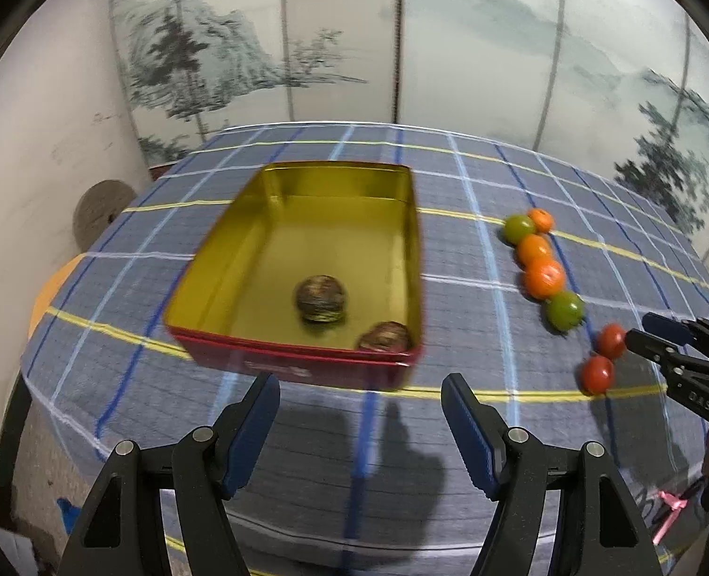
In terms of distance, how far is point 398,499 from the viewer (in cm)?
13.6

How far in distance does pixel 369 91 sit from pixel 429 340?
36.44 inches

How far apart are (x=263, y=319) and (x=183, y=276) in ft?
0.241

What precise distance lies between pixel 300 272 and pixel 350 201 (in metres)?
0.126

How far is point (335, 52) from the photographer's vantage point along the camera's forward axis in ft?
2.485

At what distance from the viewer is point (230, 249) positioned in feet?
0.869

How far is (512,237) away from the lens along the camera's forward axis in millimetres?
277

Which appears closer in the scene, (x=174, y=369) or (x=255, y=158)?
(x=174, y=369)

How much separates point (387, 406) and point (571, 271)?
262mm

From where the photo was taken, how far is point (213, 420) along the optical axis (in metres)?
0.169

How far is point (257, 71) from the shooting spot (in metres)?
0.906

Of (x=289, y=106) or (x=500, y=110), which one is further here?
(x=289, y=106)

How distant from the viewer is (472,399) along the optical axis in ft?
0.288

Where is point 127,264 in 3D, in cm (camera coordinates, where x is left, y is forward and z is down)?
(28.7, 28.1, -3.4)

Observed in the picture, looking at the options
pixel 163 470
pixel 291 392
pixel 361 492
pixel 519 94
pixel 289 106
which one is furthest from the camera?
pixel 289 106

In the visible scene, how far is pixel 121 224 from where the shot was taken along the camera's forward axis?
1.130 ft

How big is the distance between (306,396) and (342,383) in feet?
0.089

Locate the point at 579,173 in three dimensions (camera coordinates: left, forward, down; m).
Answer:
(-0.519, 0.480, -0.274)

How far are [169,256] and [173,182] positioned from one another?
0.232 m

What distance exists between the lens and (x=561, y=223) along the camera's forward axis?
1.065 ft

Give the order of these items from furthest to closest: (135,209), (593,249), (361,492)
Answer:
(135,209)
(593,249)
(361,492)

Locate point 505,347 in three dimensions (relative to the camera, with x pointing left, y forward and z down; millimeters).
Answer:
(-121, 206, 47)

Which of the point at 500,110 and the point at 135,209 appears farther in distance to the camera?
the point at 500,110
